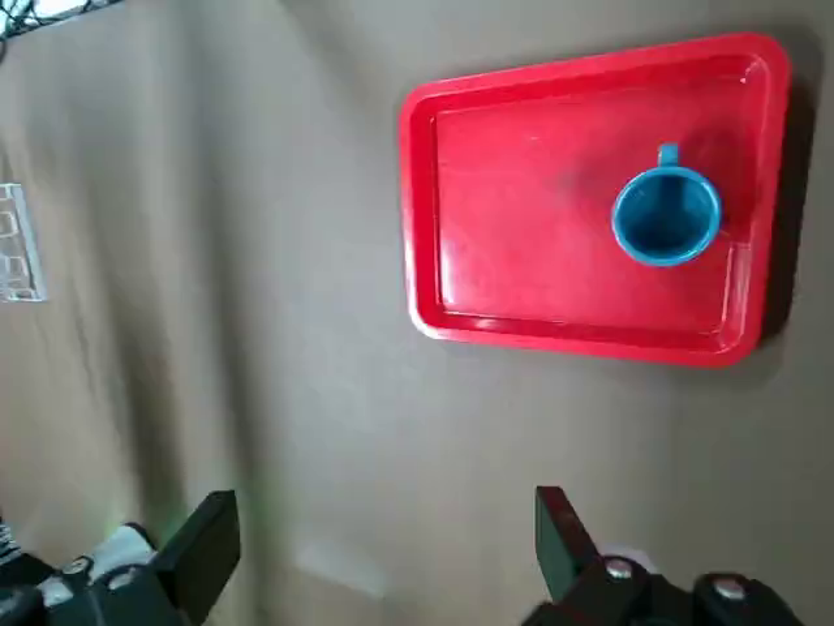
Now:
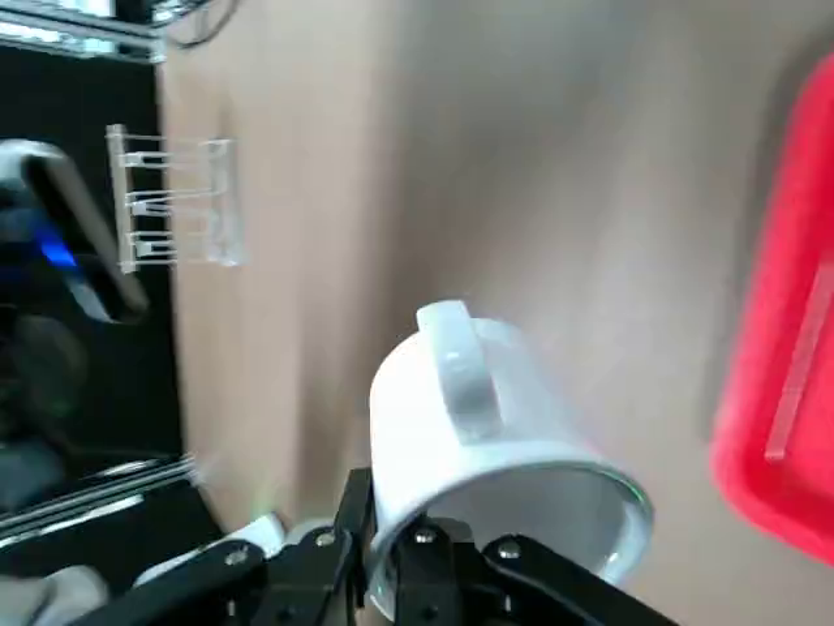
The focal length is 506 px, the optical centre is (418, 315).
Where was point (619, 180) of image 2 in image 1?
[336, 175]
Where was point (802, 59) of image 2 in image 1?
[400, 106]
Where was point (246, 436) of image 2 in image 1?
[81, 465]
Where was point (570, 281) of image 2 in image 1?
[323, 240]
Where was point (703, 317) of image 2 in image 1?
[392, 243]
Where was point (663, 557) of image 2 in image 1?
[407, 390]
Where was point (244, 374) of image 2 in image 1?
[68, 405]
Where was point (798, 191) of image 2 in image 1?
[406, 167]
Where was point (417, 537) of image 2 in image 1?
on the gripper
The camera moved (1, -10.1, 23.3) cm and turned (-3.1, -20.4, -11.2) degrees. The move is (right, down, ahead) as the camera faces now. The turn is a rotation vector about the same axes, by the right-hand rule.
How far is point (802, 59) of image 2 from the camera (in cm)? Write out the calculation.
Match in image 1: (400, 106)
Lens distortion: small
With the camera's turn undone = (400, 106) rotated by (3.1, 20.4, 11.2) degrees = (636, 76)
Shift in x = 636 - 802 = -166 px
Pixels from centre = 636 - 418 = 218 px
Depth = (focal length * move right - pixels from centre * move ahead) / shift = (506 * 1 - 218 * 23.3) / (-166) = (506 - 5079.4) / (-166) = -4573.4 / (-166) = 27.6 cm
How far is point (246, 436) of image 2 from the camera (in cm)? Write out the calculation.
Match in image 1: (81, 465)
Lens distortion: small
With the camera's turn undone = (81, 465) rotated by (3.1, 20.4, 11.2) degrees = (284, 374)
Shift in y = 374 - 436 = -62 px
Pixels from centre = 374 - 315 = 59 px
Depth = (focal length * move down - pixels from centre * move ahead) / shift = (506 * (-10.1) - 59 * 23.3) / (-62) = (-5110.6 - 1374.7) / (-62) = -6485.3 / (-62) = 104.6 cm
